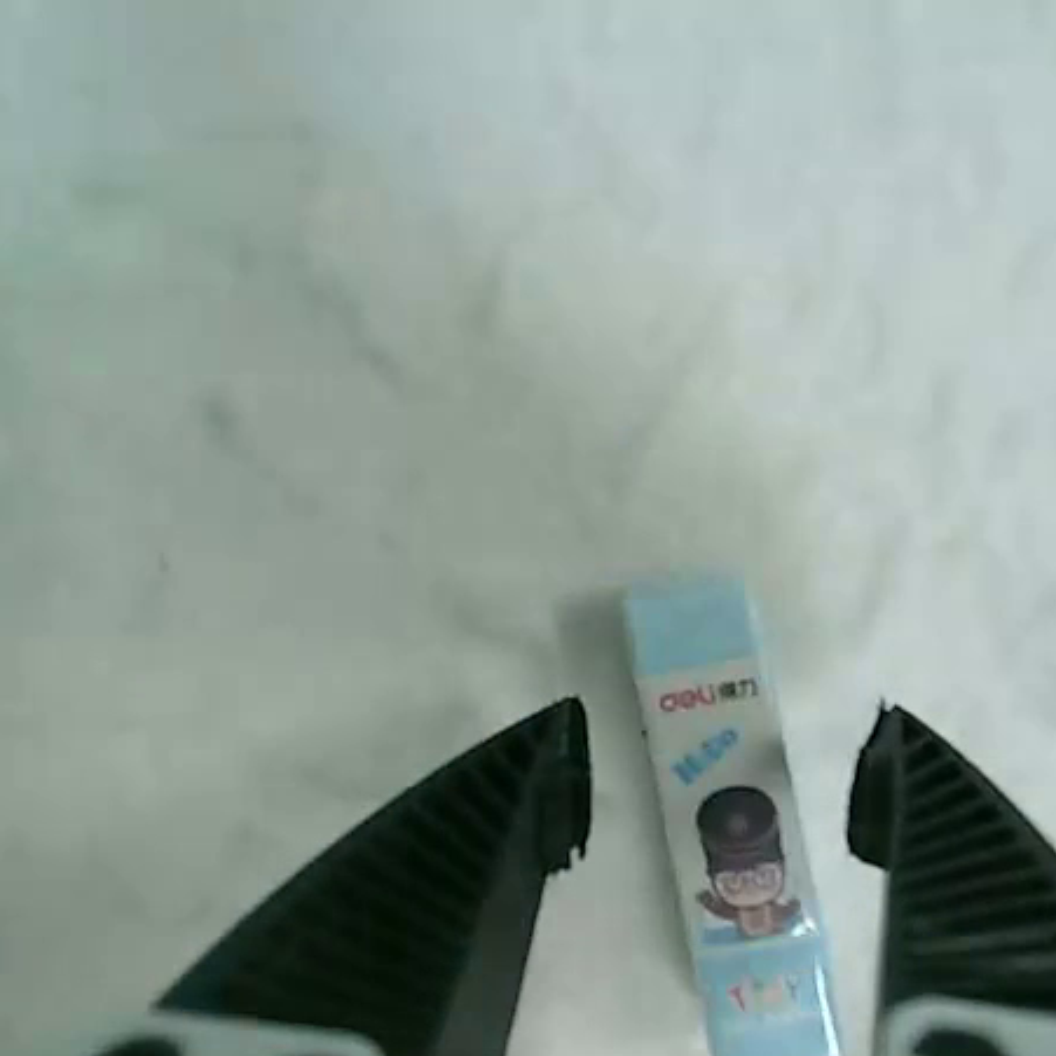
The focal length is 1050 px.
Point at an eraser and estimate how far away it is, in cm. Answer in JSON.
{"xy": [750, 902], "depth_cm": 13.6}
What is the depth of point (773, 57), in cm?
14.0
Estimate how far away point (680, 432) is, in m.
0.14
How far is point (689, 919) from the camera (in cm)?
13.6
